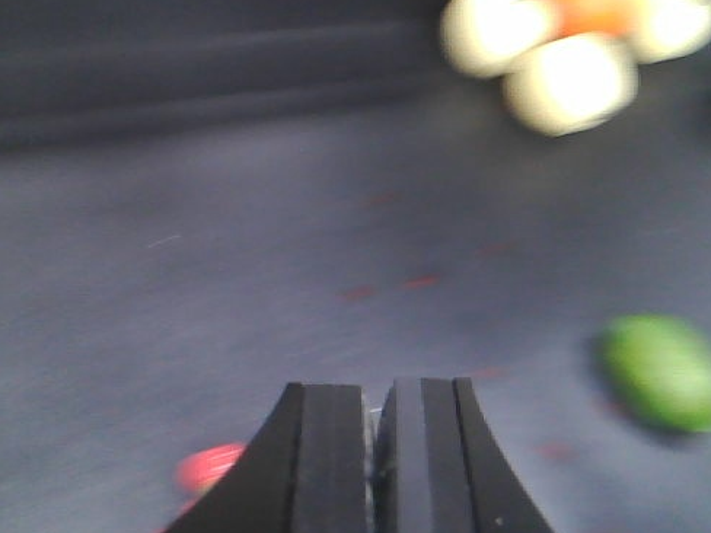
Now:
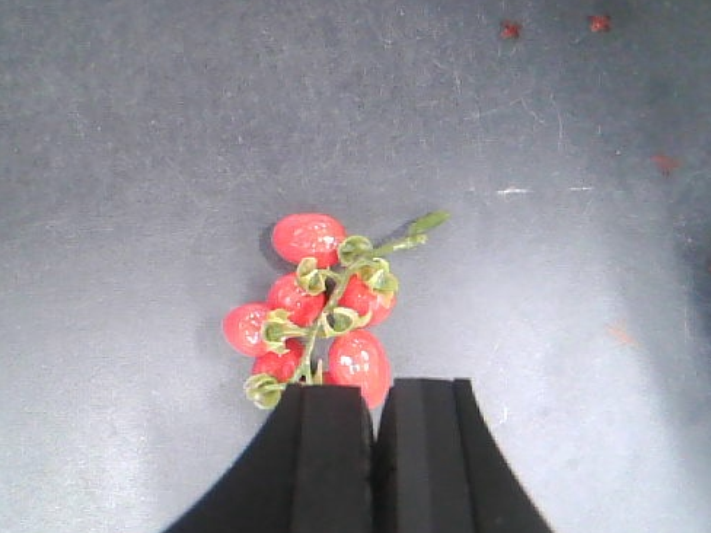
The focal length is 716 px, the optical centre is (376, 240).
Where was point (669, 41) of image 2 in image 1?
[474, 288]
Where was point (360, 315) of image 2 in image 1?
hidden
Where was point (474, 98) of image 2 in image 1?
[337, 345]
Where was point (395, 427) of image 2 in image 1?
on the gripper
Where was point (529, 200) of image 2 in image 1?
hidden
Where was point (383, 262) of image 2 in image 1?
hidden
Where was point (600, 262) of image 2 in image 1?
hidden
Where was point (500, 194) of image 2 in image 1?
hidden
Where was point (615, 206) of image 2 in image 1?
hidden
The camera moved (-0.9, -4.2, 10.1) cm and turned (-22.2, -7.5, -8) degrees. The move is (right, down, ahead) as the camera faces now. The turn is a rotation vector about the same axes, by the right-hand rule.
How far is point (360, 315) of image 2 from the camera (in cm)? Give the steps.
In image 1: hidden, so can't triangulate
Depth ≈ 27.1 cm
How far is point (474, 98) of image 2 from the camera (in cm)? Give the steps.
In image 1: (337, 345)
Lens distortion: small
Without the rotation = (337, 345) rotated by (22.2, 7.5, 8) degrees = (437, 64)
Shift in x = 437 − 474 = -37 px
Pixels from centre = 437 − 376 = 61 px
Depth = (focal length × move right − pixels from centre × move ahead) ÷ shift = (716 × (-0.9) − 61 × 10.1) ÷ (-37) = (-644.4 − 616.1) ÷ (-37) = -1260.5 ÷ (-37) = 34.1 cm
